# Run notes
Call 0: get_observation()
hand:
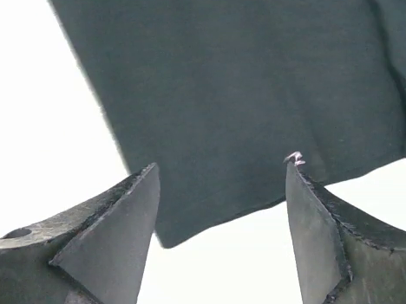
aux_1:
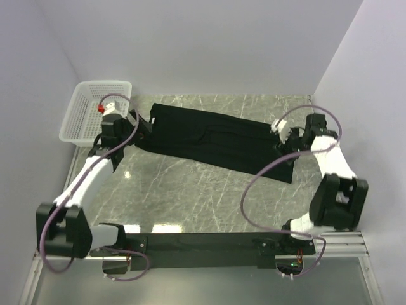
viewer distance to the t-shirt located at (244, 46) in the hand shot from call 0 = 22.3 centimetres
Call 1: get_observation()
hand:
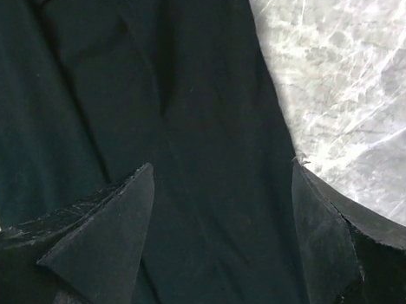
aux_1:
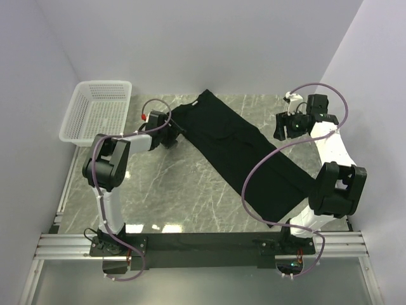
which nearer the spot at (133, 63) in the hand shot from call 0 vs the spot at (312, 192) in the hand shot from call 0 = the spot at (312, 192) in the hand shot from call 0
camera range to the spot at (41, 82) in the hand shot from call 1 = 30.6 centimetres
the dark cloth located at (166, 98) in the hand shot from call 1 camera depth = 28.9 centimetres
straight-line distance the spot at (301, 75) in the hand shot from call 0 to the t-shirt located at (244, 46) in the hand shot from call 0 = 4.4 centimetres
